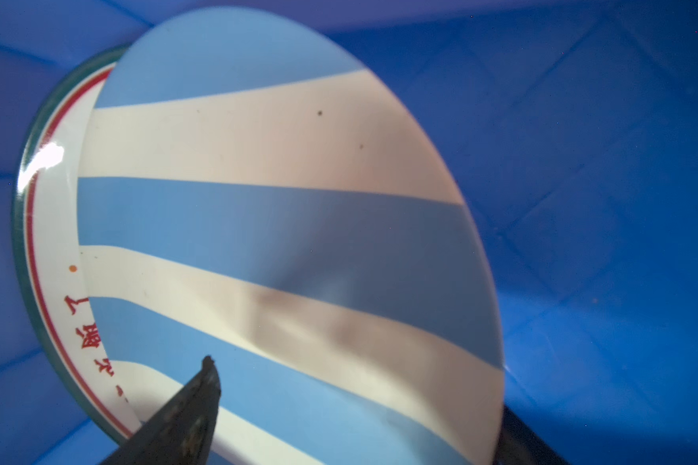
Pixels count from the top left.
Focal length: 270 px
Suppose a half-photo thumbnail must exclude the white lettered plate @ [56, 236]. Which half, left or right, should it show?
Right

Would shoving the white lettered plate @ [56, 236] rightward bring it closer to the middle of the picture?
Yes

